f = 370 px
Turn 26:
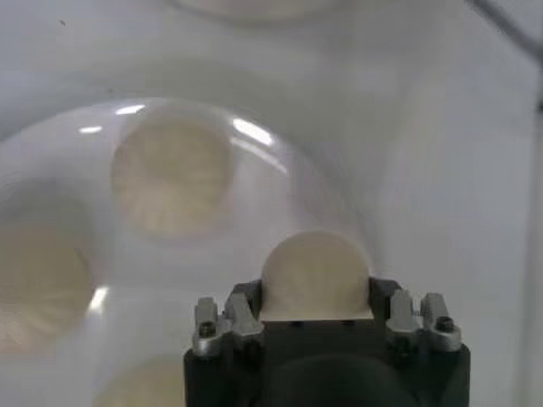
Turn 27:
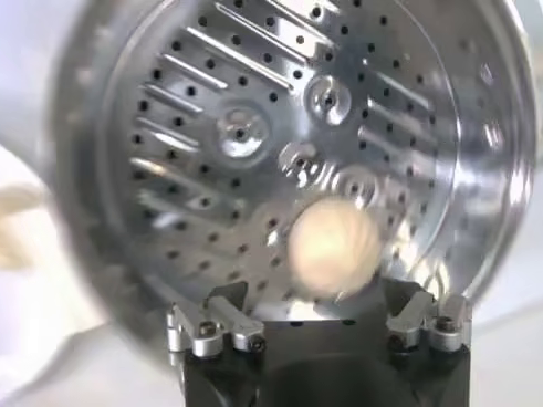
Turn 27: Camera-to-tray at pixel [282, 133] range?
~27.9 cm
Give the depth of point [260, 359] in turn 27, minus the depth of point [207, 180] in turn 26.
-14.3 cm
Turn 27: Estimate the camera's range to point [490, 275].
~24.8 cm
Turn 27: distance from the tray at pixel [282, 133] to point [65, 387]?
~39.6 cm
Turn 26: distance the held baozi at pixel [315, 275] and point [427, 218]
~15.3 cm
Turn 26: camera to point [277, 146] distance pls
~28.0 cm
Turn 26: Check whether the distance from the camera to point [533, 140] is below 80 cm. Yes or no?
yes
